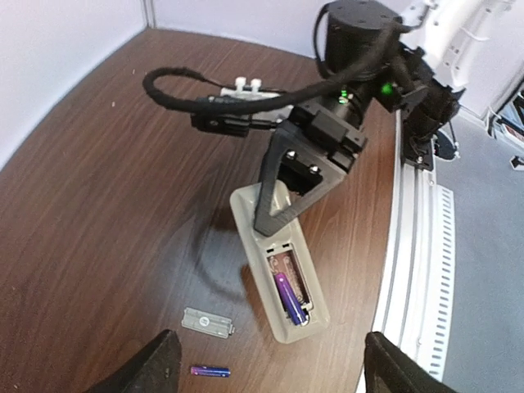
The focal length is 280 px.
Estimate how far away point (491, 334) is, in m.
0.307
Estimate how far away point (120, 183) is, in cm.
37.6
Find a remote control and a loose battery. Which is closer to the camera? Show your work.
Remote control: at (264, 279), depth ≈ 20.8 cm
Loose battery: at (210, 371), depth ≈ 26.4 cm
Depths: 20.8 < 26.4
Closer to the camera: remote control
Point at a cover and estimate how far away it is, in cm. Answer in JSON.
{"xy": [207, 322], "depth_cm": 29.7}
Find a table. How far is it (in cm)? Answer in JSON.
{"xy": [107, 205], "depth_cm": 35.7}
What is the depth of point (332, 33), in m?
0.191
